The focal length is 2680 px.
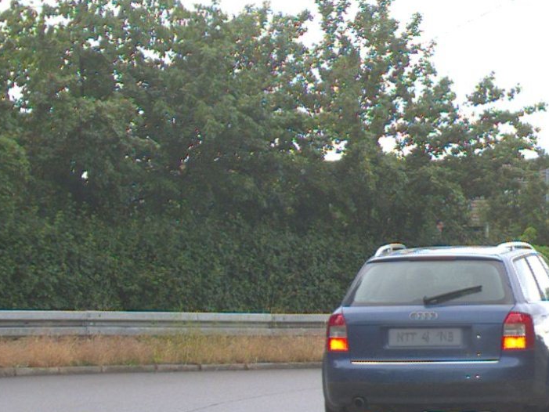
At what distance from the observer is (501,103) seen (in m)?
44.0

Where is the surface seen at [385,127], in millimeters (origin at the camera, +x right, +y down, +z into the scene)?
(1826, -1284, 44079)

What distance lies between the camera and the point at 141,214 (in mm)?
39120

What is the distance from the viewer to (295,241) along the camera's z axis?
40.6 metres

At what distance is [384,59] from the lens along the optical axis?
139 ft

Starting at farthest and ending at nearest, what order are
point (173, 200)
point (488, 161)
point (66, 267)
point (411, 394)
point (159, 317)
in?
point (488, 161) > point (173, 200) > point (66, 267) > point (159, 317) > point (411, 394)

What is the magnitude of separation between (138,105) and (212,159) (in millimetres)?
3672

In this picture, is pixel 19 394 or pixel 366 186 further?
pixel 366 186

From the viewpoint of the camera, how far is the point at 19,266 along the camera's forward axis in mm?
36471

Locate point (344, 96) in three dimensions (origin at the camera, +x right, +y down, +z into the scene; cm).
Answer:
(116, -182, 4496)

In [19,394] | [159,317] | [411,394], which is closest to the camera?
[411,394]

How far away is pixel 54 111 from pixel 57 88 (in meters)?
1.05

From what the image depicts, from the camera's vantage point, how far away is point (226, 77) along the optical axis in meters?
39.8

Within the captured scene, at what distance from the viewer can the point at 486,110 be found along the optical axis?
44.0 meters

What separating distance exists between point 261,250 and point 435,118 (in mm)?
4374

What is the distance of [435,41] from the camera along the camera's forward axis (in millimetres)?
43077

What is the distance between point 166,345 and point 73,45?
24.7ft

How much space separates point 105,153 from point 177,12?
3101 mm

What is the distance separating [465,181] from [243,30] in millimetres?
4652

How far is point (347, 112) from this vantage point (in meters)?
39.9

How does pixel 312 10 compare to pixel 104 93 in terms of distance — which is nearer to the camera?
pixel 104 93

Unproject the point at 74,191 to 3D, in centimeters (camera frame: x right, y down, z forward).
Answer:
(-299, -21, 4021)
